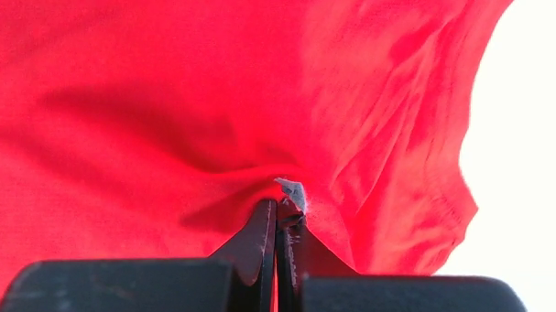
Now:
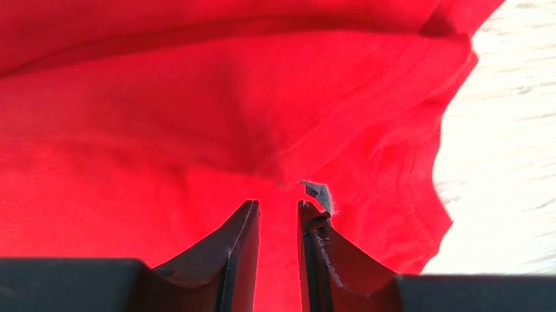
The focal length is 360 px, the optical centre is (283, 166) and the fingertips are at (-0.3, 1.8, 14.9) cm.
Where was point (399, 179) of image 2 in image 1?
[427, 162]
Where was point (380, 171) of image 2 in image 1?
[410, 149]
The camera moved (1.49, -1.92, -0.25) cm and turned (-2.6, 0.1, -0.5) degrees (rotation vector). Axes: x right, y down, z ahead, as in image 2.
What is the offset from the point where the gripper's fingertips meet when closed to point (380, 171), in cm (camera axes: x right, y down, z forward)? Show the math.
Match in image 1: (410, 149)
Lens distortion: small
Without the rotation = (410, 149) rotated by (2.6, -0.1, 0.5) degrees = (410, 134)
Disparity in y = 134 - 171 = -37 px
Pixels from centre = 134 - 166 = -32 px
Depth = (focal length * move down - pixels from centre * move ahead) / disparity = (360 * (-1.92) - (-32) * (-0.25)) / (-37) = (-691.2 - 8) / (-37) = -699.2 / (-37) = 18.9 cm
Right of the camera = (x - centre x) * depth / focal length = (380 - 283) * 18.9 / 360 = 5.1 cm
Down from the camera = (y - centre y) * depth / focal length = (171 - 166) * 18.9 / 360 = 0.3 cm
Offset = (right, down, depth) - fingertips = (5.1, 0.3, 18.9) - (-0.3, 1.8, 14.9) = (5.4, -1.5, 4.0) cm
Between the fingers? no
